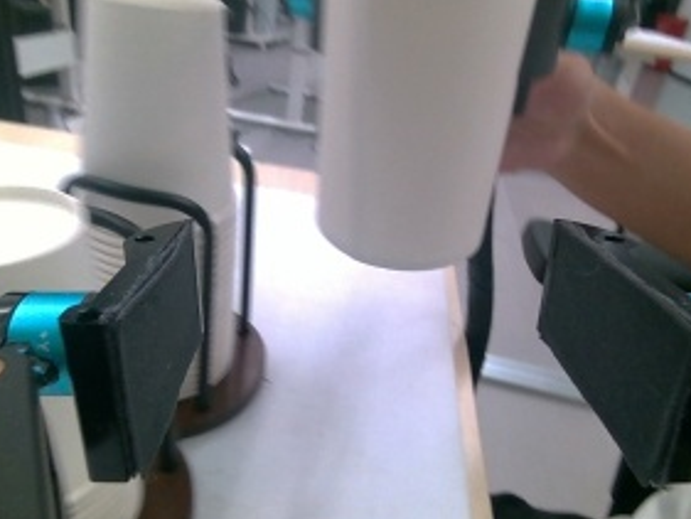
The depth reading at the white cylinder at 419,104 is 13.2 cm.
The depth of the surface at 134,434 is 7.5 cm.
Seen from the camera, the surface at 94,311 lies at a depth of 7.1 cm.
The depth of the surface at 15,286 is 13.9 cm.
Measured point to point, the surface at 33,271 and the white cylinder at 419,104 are 11.2 cm apart.
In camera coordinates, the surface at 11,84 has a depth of 122.7 cm.
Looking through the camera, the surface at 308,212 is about 51.9 cm away.
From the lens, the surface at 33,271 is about 14.1 cm away.
